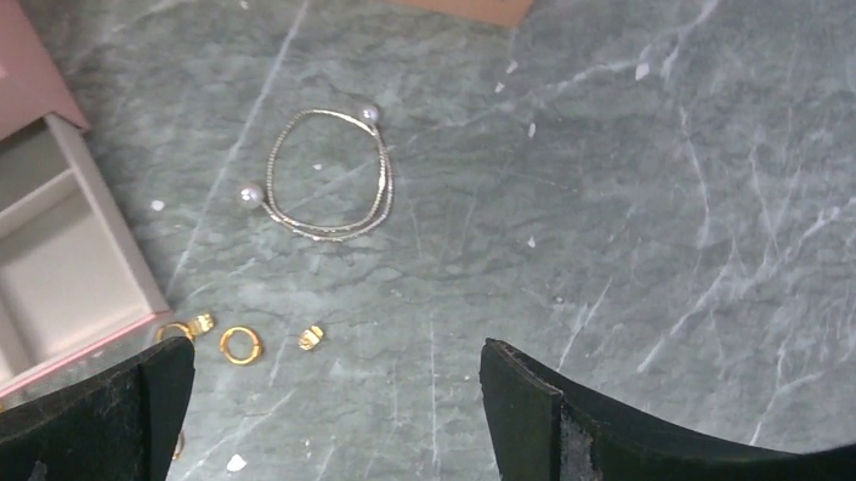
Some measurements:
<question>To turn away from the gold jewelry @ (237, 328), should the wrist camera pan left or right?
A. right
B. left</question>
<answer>A. right</answer>
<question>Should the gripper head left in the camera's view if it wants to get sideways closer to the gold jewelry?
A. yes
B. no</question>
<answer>A. yes</answer>
